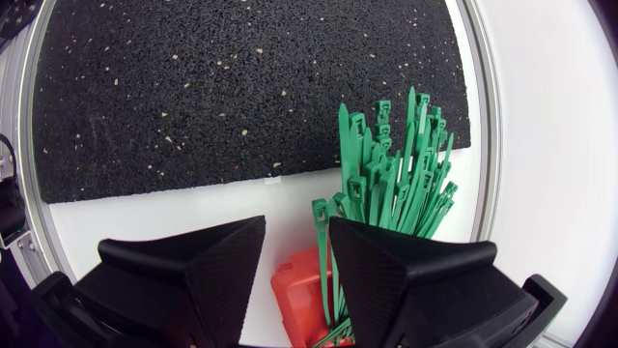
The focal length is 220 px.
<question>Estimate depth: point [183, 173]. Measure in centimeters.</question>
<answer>16.1cm</answer>
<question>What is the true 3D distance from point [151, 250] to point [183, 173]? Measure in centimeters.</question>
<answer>12.1cm</answer>
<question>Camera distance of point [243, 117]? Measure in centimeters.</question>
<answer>17.1cm</answer>
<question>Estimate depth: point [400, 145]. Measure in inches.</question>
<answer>8.8in</answer>
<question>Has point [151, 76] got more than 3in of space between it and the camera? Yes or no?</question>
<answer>Yes</answer>
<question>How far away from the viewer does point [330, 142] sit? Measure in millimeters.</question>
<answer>197mm</answer>
